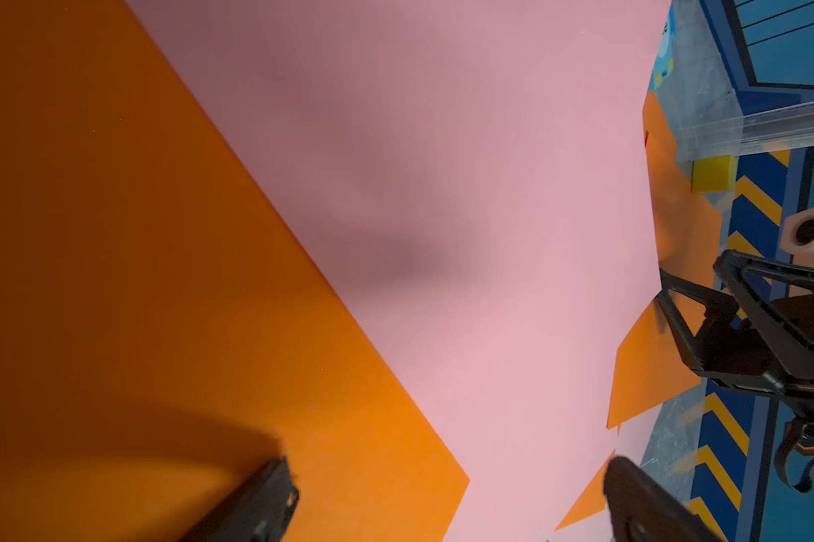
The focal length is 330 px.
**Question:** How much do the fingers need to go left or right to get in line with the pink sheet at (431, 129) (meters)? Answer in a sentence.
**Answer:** The side-to-side move that centers the gripper on the pink sheet at (431, 129) is 0.006 m to the left.

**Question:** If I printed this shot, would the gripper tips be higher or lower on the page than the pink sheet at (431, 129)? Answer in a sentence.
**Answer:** The gripper tips are lower in the shot.

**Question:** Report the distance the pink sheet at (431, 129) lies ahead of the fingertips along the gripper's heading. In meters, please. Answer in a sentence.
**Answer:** The approach depth from the fingertips to the pink sheet at (431, 129) is about 0.062 m.

